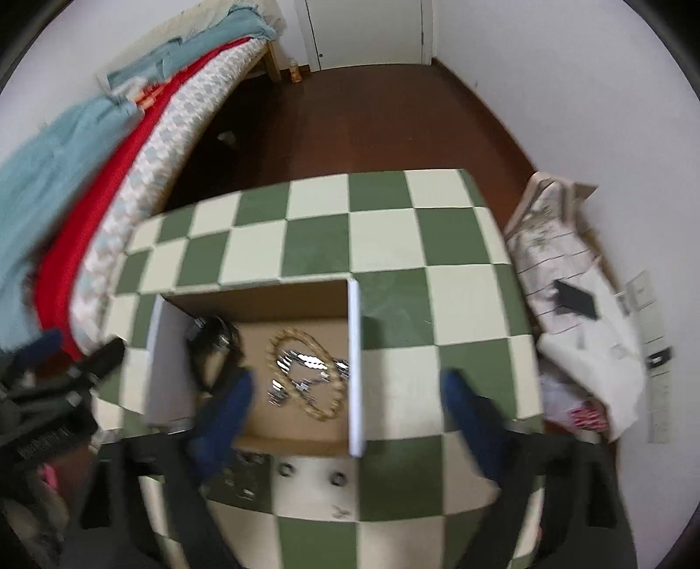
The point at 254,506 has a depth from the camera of 18.0 centimeters.
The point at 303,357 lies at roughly 23.2 centimeters from the camera.
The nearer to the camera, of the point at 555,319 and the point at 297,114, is the point at 555,319.
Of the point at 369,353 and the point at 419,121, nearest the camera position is the point at 369,353.
